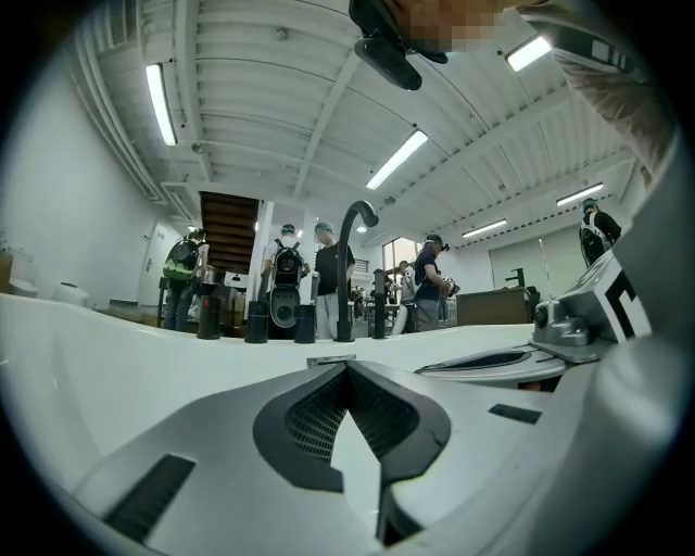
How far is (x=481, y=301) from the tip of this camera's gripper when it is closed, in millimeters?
1167

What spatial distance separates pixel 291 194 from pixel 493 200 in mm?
4173

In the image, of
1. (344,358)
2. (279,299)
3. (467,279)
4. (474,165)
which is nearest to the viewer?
(344,358)

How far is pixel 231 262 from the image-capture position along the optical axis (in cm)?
375.2

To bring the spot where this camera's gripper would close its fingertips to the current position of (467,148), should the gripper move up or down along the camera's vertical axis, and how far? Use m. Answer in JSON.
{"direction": "up", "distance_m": 1.906}

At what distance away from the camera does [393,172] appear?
238.1 cm

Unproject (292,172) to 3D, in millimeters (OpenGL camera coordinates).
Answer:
(-941, 1820, -2409)

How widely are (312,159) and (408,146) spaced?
56.42 inches

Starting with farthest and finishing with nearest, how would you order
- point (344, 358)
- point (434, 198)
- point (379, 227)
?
point (379, 227) > point (434, 198) > point (344, 358)

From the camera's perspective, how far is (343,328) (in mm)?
386

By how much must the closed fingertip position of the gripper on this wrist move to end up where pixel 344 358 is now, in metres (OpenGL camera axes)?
(-0.016, -0.119, -0.224)

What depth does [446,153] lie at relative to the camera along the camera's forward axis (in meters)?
1.849

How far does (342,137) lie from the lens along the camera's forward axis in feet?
5.886

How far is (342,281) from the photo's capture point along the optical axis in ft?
1.356

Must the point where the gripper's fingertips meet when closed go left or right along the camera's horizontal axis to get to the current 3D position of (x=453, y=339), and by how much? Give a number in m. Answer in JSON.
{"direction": "right", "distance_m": 0.373}

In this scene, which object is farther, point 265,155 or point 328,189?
point 328,189

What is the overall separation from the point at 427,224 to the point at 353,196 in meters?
2.176

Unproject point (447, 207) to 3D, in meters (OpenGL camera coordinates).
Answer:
(2.231, 1.605, -3.178)

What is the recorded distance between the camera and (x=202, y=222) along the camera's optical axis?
2769 mm

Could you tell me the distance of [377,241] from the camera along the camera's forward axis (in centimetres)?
512.8

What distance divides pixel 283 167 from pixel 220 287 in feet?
6.847

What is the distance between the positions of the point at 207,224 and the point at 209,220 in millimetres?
96

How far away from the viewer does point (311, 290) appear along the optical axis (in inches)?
105.91

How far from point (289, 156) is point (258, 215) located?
1.633 metres

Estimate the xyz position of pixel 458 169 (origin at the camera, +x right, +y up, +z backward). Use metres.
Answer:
(1.830, 1.818, -2.115)

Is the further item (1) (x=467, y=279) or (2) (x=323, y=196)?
(1) (x=467, y=279)
